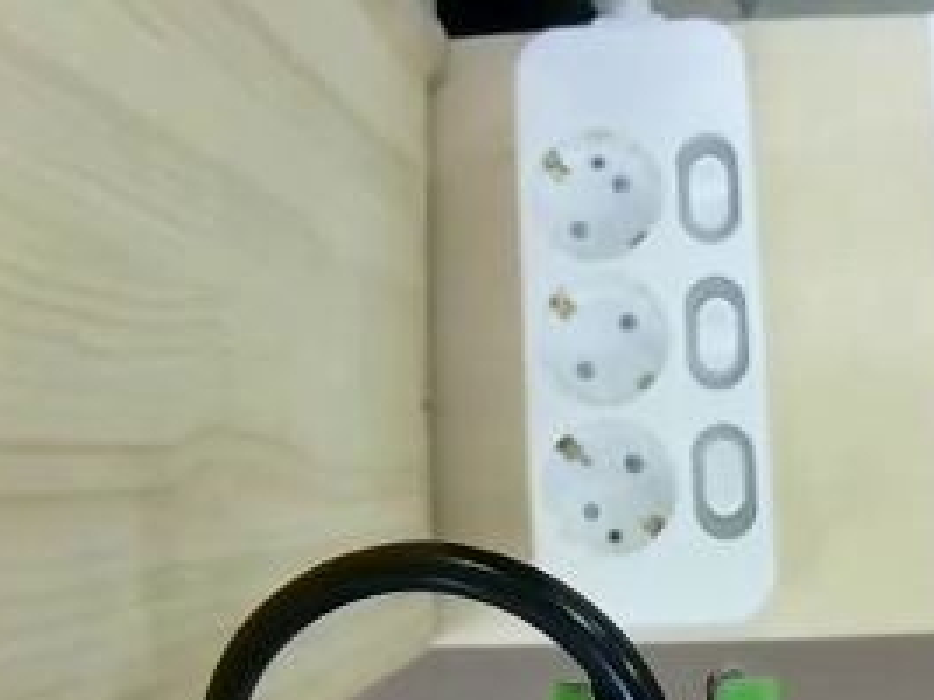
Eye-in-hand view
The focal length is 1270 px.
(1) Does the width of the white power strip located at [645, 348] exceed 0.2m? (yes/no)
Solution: no
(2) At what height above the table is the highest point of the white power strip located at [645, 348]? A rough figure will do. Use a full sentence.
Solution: Measured up from the table, the highest point of the white power strip located at [645, 348] is at 0.09m.
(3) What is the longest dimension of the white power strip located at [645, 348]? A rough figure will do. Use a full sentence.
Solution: The actual length of the white power strip located at [645, 348] is close to 0.18m.
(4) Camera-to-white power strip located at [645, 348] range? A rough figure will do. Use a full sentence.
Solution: From where the picture was taken, the white power strip located at [645, 348] is about 0.36m away.
